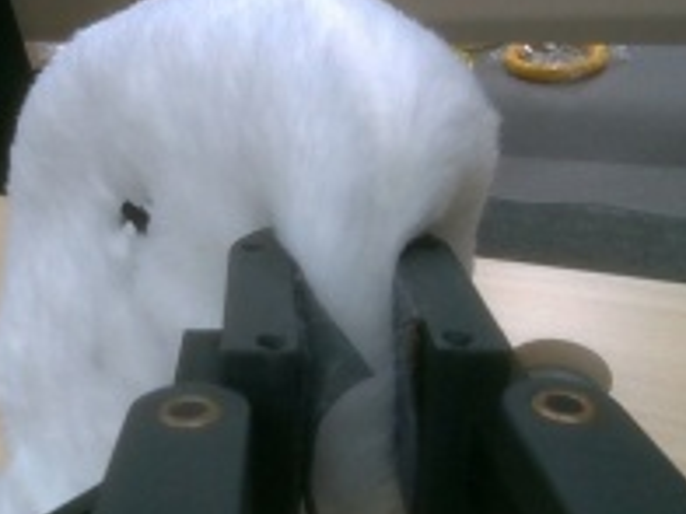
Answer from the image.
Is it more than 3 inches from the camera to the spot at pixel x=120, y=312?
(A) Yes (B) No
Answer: (A) Yes
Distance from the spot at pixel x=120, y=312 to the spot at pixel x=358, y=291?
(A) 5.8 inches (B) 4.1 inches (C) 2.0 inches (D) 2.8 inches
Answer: (D) 2.8 inches
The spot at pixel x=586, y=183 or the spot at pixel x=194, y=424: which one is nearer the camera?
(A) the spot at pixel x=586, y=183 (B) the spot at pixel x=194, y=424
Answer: (B) the spot at pixel x=194, y=424
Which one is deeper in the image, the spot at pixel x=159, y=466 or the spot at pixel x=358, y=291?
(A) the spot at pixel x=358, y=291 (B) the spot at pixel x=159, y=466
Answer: (A) the spot at pixel x=358, y=291
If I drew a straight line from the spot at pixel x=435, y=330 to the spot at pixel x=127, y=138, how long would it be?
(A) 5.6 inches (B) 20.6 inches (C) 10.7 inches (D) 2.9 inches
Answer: (D) 2.9 inches
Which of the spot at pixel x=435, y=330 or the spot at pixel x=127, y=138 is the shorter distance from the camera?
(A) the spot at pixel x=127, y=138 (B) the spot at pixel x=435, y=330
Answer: (B) the spot at pixel x=435, y=330
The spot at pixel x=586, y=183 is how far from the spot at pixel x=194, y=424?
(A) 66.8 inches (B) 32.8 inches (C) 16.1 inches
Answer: (A) 66.8 inches
